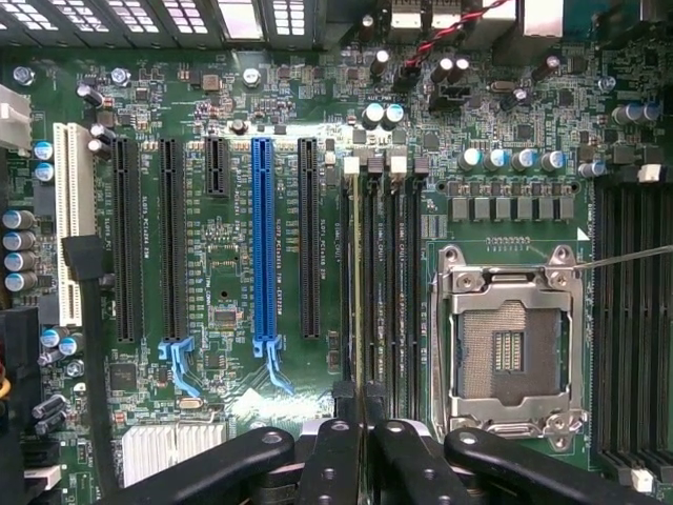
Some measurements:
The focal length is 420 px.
Question: Range to the empty processor socket at 510,348?
Answer: About 19.9 cm.

Question: Need depth of the ram at 354,285 from the camera.
Answer: The camera is 19.2 cm from the ram at 354,285.

Question: How far off is the empty processor socket at 510,348 from pixel 106,451?
Answer: 19.5 cm

Question: Quick one: depth of pixel 599,350?
Answer: Around 20.1 cm.

Question: Give me the depth of pixel 409,31.
Answer: Around 18.0 cm.

Question: Report the depth value at pixel 475,379.
Answer: Close to 19.7 cm.

Question: So how far is pixel 166,152 from the ram at 354,285?
Answer: Just about 10.3 cm.

Question: What distance separates pixel 106,451 from the camera?
Answer: Roughly 18.8 cm.

